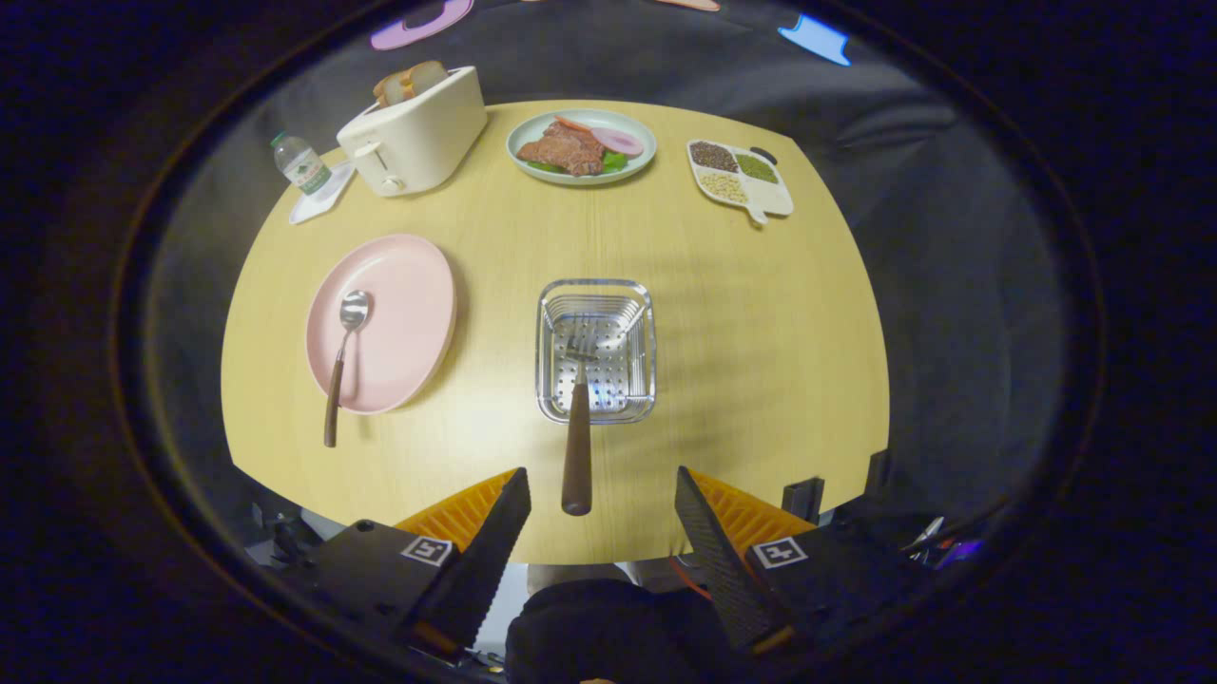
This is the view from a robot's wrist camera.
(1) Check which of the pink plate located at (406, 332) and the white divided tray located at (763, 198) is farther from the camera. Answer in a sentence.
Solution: It's the white divided tray.
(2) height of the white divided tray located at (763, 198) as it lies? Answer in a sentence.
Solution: It stands 23 millimeters high.
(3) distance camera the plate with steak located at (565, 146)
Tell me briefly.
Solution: Close to 304 millimeters.
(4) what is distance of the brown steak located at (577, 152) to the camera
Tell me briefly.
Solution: Somewhere near 301 millimeters.
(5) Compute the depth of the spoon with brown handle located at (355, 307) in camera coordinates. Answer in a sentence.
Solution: That's 261 millimeters.
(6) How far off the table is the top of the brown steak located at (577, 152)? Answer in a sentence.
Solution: It reaches 62 millimeters.
